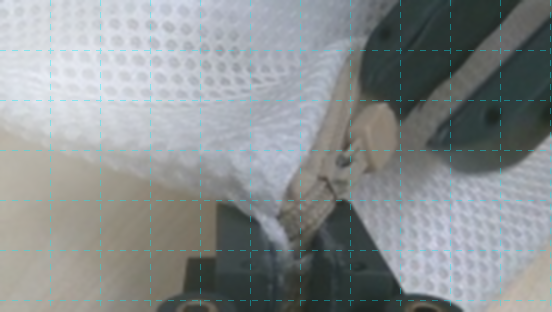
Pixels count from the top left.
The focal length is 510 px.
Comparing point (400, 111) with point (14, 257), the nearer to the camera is point (400, 111).
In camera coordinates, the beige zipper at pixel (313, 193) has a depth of 3.5 in.
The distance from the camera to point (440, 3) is 3.6 in.
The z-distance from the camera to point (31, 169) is 5.5 in.
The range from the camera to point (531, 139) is 4.0 in.
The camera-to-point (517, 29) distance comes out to 6.7 in.
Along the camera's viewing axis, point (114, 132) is 3.6 in out.
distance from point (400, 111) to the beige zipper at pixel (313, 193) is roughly 1.1 in
